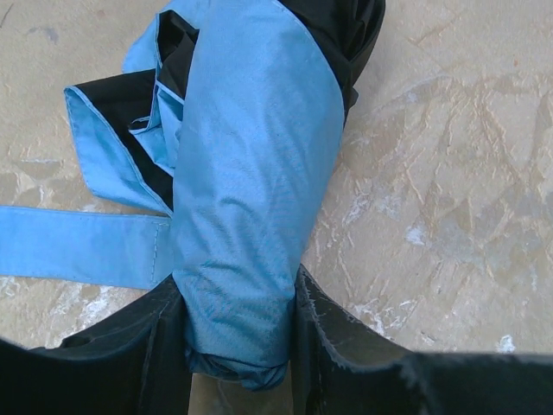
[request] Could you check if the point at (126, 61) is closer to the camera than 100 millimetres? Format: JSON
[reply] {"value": false}
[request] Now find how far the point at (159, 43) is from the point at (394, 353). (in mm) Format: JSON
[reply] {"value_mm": 149}
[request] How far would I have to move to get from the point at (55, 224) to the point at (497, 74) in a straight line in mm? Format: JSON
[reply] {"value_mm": 219}
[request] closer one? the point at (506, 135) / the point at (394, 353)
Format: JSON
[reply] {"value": "point at (394, 353)"}
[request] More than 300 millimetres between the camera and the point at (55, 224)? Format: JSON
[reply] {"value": false}
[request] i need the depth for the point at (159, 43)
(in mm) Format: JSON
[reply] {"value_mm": 156}
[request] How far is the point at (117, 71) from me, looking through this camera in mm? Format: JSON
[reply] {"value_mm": 184}
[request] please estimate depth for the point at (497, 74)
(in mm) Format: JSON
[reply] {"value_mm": 183}
